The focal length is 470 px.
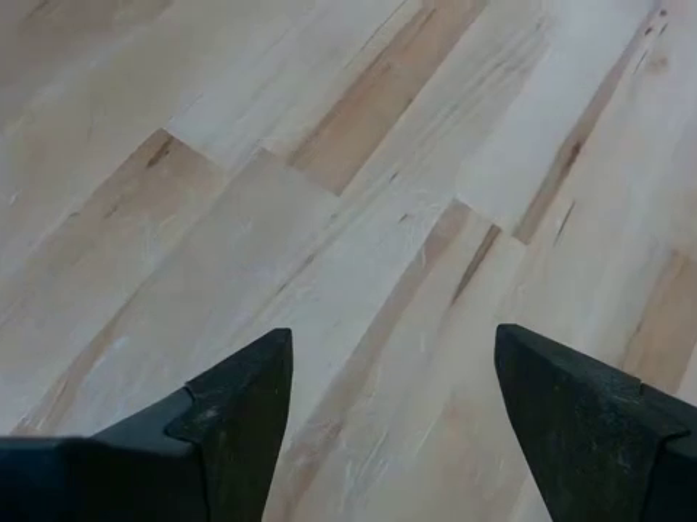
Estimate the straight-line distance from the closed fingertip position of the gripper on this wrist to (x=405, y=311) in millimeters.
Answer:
98

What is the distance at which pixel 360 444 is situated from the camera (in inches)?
7.31

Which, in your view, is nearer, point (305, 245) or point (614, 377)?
point (614, 377)

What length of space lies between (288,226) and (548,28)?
0.645ft

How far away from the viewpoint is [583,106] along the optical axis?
0.257 metres

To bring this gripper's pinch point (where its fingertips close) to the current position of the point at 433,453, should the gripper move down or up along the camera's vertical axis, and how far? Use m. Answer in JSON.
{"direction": "down", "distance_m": 0.058}

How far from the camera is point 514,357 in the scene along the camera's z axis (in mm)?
94

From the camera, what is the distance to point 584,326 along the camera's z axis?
0.216 m

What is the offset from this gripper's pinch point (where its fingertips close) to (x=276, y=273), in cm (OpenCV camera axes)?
(-4.0, -1.5, 9.3)

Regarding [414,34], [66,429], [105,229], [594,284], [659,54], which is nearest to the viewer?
[66,429]

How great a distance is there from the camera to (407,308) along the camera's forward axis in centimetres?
20.6

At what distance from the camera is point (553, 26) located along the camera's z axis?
0.274 meters

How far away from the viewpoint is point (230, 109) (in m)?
0.225

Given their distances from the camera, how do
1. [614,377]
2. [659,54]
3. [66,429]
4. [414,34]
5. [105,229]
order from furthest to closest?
[659,54], [414,34], [105,229], [66,429], [614,377]

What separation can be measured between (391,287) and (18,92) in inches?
7.54

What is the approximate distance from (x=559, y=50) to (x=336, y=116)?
0.141 meters

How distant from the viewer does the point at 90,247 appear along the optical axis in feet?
0.638

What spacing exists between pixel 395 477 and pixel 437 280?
8.5cm

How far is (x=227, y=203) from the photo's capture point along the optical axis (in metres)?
0.210

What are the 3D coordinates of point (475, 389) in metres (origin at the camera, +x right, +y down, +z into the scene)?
(0.054, 0.055, 0.199)

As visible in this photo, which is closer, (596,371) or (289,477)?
(596,371)

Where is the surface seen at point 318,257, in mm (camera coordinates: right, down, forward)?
(-13, -2, 208)

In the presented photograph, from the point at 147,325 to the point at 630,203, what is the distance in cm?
23.9

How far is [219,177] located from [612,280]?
0.191 meters

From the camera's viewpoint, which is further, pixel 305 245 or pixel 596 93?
pixel 596 93

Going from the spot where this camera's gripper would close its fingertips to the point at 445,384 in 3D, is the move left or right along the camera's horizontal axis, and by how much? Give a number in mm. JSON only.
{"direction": "right", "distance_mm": 31}

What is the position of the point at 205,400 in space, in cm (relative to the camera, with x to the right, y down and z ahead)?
(-2.1, 2.0, 6.8)
